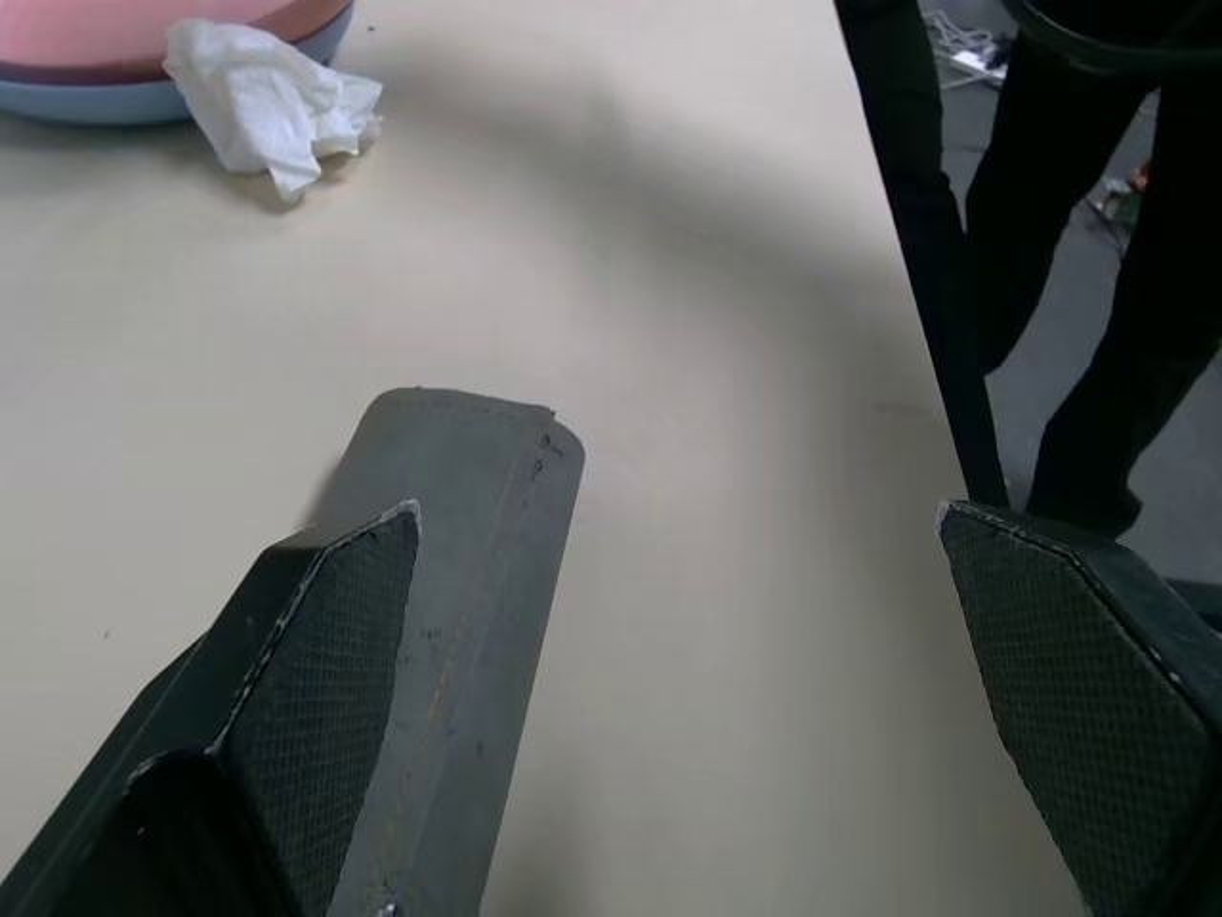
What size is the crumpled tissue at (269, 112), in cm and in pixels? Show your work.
True size ≈ 7.6 cm
Opposite edges: (165, 65), (357, 153)
Size in the image = √((357 − 165)² + (153 − 65)²) = 211 px
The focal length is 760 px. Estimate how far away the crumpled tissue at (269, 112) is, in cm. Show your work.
Distance = focal length × true size / size in the image = 760 × 7.6 / 211 = 27.4 cm
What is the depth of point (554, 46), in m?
0.387
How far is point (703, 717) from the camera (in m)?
0.175
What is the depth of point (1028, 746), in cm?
8.1
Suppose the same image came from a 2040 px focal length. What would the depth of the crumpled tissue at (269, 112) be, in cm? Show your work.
Distance = focal length × true size / size in the image = 2040 × 7.6 / 211 = 73.5 cm
